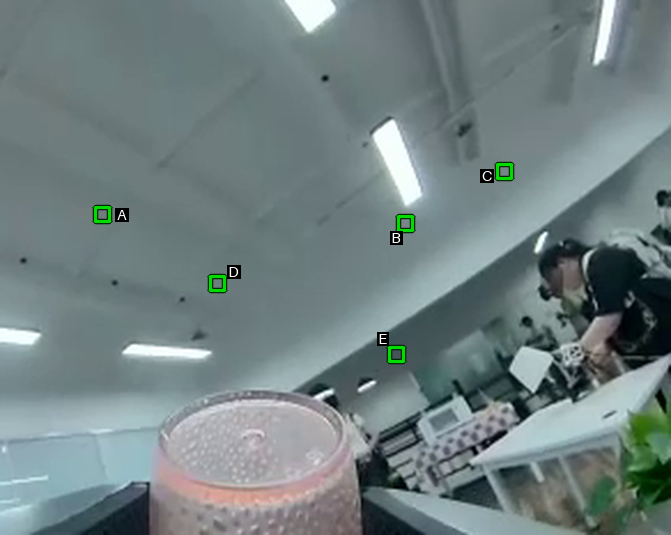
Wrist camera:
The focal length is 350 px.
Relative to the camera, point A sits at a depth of 2.73 m.
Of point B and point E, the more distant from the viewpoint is point E.
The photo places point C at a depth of 4.36 m.
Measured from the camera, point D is 4.42 m away.
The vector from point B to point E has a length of 2.47 m.
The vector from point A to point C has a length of 4.60 m.
